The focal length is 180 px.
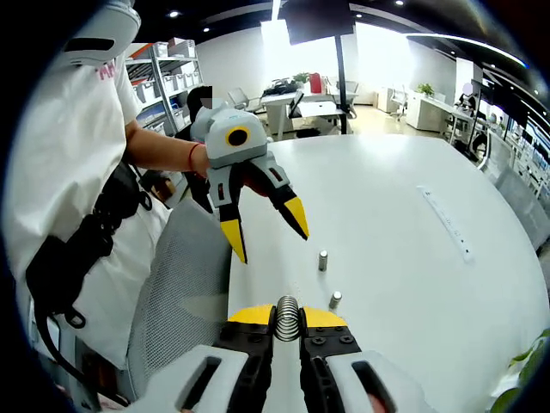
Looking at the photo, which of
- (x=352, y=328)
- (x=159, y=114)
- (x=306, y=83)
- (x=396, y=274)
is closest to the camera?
(x=352, y=328)

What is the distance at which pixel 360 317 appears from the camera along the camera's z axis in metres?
0.27

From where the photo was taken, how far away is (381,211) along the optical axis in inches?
16.82

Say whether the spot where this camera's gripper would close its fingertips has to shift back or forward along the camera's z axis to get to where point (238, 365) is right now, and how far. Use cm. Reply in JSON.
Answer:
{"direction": "back", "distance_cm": 7.7}

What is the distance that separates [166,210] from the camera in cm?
31.1

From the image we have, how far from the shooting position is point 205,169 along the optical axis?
0.815 ft

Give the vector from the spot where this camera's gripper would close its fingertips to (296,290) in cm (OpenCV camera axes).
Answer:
(2.1, 7.2, 20.3)

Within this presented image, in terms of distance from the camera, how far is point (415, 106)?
232.1 centimetres

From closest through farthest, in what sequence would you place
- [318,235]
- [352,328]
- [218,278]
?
[352,328]
[218,278]
[318,235]

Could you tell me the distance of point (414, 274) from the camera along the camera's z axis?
0.30m

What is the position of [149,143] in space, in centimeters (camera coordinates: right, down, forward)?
(-25.4, -14.5, 25.4)

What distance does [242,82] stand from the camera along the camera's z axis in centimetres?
309.6

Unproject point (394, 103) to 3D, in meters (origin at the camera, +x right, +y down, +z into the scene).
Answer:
(2.555, -2.676, 2.984)

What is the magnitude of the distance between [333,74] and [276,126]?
2.25 meters

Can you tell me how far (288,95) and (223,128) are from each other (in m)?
2.24

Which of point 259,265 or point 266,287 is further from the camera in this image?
point 259,265

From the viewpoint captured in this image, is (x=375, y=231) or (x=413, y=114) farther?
(x=413, y=114)

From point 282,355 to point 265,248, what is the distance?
0.23 meters

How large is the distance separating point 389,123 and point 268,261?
382.9 cm

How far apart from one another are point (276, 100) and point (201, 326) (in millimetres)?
2170

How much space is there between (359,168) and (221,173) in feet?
1.66

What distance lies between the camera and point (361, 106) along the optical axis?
3.71 meters

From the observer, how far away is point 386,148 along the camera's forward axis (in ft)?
2.14

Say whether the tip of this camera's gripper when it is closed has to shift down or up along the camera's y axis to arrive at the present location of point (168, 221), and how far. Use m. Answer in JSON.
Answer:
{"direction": "up", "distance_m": 0.058}

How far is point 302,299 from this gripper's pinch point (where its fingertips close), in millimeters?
209

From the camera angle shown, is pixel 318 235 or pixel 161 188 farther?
pixel 161 188

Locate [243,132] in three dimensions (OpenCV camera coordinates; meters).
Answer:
(-0.045, -0.100, 0.187)
